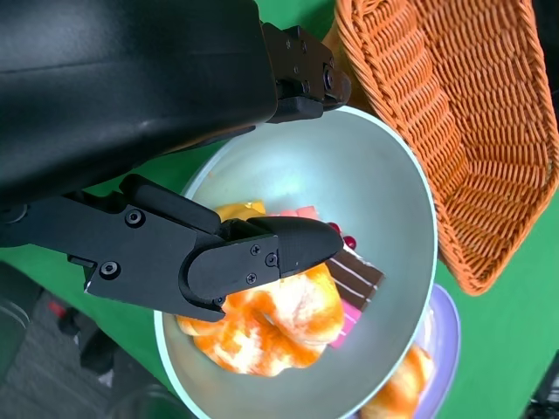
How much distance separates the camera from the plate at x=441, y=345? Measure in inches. 16.2 in
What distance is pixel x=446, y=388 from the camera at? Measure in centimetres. 40.8 cm
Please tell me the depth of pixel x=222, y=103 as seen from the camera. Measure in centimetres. 8.5 cm
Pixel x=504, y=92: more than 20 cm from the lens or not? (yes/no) yes
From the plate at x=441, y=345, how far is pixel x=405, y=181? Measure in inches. 10.6 in
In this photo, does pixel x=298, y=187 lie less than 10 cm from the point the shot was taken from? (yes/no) no
